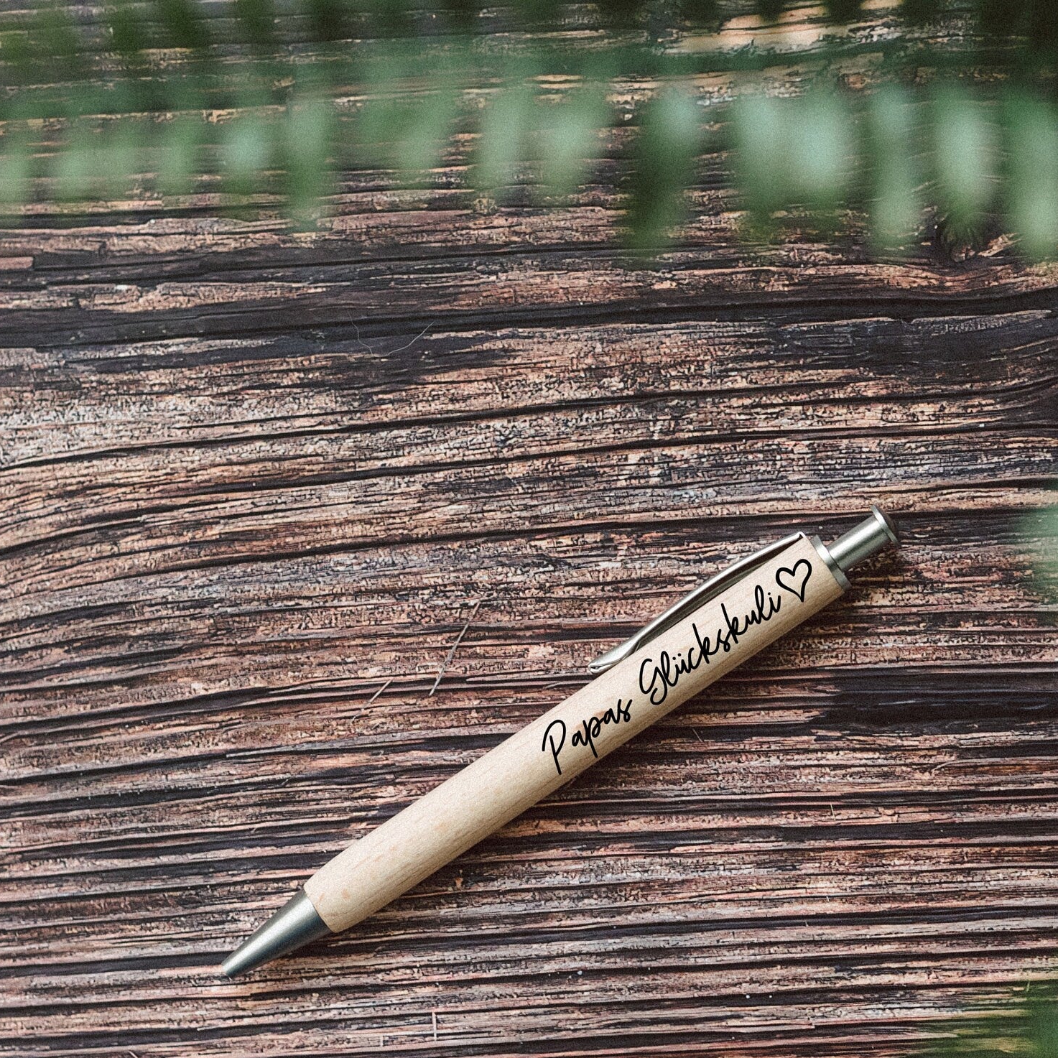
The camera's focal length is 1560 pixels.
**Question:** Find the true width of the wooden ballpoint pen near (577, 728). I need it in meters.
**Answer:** Somewhere near 0.010 m.

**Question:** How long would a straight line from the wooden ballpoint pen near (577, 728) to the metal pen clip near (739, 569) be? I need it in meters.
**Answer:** Around 0.040 m, point to point.

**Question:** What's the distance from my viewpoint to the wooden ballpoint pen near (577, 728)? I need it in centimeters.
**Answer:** Estimated at 26.5 cm.

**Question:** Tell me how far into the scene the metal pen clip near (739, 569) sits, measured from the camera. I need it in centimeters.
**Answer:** The camera is 27.1 cm from the metal pen clip near (739, 569).

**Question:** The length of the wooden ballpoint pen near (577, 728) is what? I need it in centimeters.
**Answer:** around 13.7 cm

